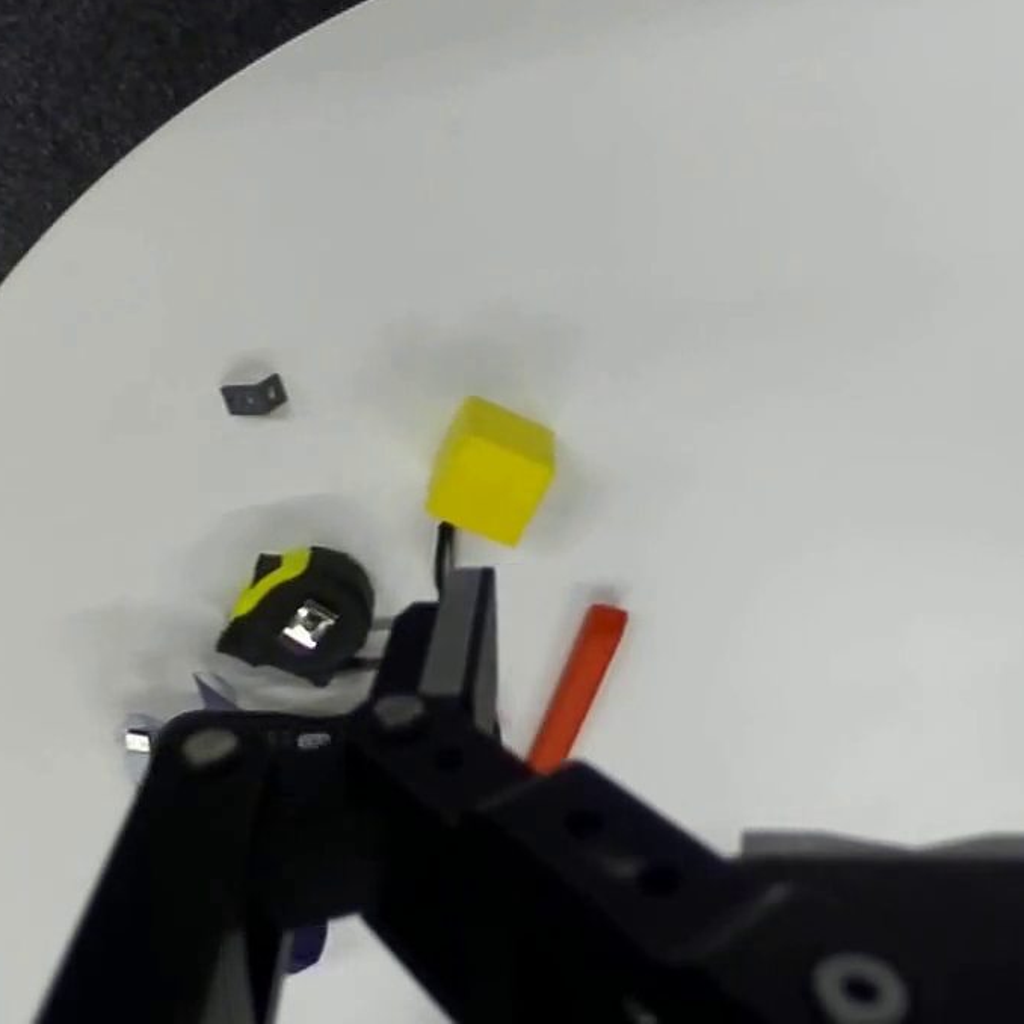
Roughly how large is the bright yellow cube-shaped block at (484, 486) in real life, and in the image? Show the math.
True size ≈ 6.5 cm
Endpoints: (466, 528), (517, 414)
Size in the image = √((517 − 466)² + (528 − 414)²) = 125 px
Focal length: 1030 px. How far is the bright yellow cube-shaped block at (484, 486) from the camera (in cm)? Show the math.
Distance = focal length × true size / size in the image = 1030 × 6.5 / 125 = 53.6 cm
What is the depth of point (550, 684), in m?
0.619
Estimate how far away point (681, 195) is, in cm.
50.1
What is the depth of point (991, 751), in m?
0.656
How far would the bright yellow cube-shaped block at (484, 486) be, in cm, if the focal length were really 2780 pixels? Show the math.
Distance = focal length × true size / size in the image = 2780 × 6.5 / 125 = 144.6 cm
